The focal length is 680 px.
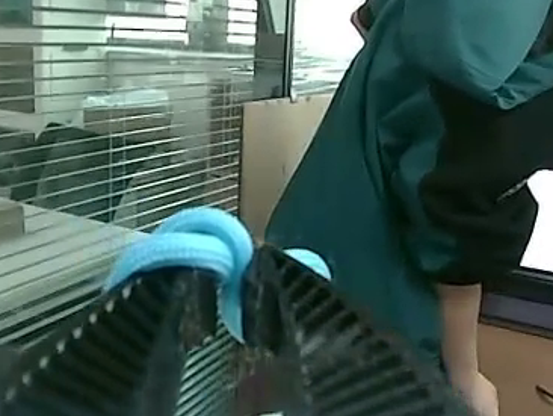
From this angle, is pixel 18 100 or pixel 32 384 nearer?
pixel 32 384

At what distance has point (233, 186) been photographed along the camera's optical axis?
1106mm

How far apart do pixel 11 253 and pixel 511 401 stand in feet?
2.53

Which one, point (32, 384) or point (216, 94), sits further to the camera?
point (216, 94)

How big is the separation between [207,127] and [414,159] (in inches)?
15.32

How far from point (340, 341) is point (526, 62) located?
676 mm

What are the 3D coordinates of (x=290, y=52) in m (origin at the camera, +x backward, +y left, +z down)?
(-1.193, -0.026, -0.277)

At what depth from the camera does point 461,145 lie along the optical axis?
0.74m

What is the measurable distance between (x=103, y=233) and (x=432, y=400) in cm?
86.5

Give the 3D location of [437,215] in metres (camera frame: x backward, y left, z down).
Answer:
(-0.754, -0.177, 0.008)

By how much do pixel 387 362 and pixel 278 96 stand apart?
3.563 ft

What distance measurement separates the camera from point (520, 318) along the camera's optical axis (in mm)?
1067

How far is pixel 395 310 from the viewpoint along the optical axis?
85.3 centimetres

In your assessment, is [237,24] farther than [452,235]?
Yes

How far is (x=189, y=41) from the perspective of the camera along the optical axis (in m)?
0.99

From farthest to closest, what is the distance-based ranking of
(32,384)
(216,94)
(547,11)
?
(216,94) > (547,11) > (32,384)

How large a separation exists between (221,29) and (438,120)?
0.43 meters

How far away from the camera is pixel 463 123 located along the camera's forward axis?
28.85 inches

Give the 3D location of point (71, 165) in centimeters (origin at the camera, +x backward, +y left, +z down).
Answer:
(-85.9, 25.9, -5.4)

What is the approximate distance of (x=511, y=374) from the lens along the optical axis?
107.7 cm

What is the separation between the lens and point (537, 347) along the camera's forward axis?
1.05 metres

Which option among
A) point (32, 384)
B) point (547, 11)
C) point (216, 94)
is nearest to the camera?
point (32, 384)

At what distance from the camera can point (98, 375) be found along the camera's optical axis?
3.84 inches
